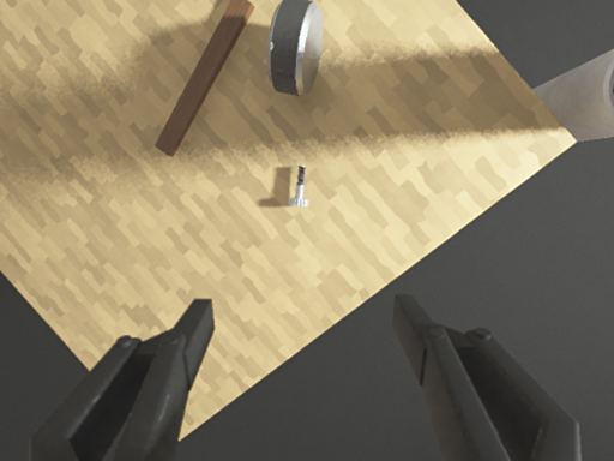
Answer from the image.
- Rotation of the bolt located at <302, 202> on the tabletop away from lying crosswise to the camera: 84 deg
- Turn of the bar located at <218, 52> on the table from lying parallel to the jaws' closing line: 55 deg
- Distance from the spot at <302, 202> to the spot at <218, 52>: 20 cm
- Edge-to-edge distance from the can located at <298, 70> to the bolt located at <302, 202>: 7 cm
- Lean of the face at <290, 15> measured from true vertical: 66 deg
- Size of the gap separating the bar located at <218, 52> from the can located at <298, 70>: 5 cm
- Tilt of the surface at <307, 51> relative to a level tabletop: 88 deg
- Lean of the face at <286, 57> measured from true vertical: 65 deg
